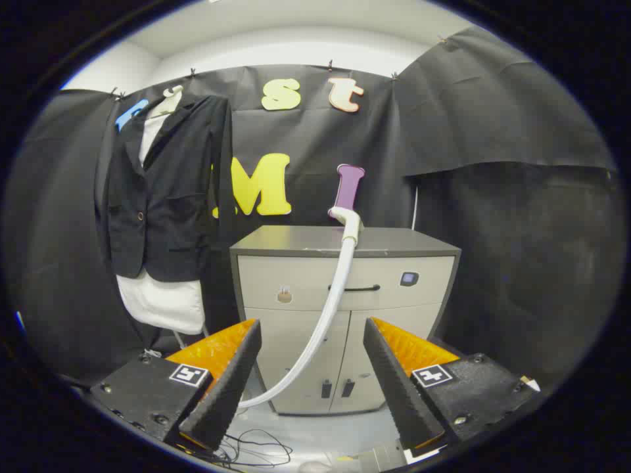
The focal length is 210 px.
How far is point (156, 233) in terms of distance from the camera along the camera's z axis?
415 millimetres

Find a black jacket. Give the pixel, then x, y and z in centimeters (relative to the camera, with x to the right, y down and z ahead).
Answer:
(169, 191), at (-37.4, -13.5, 43.8)

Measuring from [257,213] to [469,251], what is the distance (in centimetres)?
88.0

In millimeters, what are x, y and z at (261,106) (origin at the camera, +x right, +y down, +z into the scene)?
(-267, -732, 823)

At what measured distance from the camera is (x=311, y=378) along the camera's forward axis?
52.6 centimetres

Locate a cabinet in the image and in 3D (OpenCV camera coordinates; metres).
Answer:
(291, 240), at (-0.058, 0.010, 0.508)

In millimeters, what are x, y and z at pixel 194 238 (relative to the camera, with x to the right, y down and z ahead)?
(-298, 5, 463)

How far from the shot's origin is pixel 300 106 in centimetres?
84.1

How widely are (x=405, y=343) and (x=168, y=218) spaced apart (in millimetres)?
544

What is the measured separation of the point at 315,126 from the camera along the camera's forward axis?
0.857m

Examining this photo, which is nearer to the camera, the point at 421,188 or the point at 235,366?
the point at 235,366

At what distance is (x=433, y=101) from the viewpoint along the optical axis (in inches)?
21.82

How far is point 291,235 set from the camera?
0.564 meters

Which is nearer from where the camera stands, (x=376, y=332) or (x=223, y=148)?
(x=376, y=332)

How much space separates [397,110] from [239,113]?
2.556ft

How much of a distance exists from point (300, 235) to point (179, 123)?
1.676ft

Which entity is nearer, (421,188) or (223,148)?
(223,148)

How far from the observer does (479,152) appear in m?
0.443

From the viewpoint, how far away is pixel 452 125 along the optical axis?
51.1 centimetres
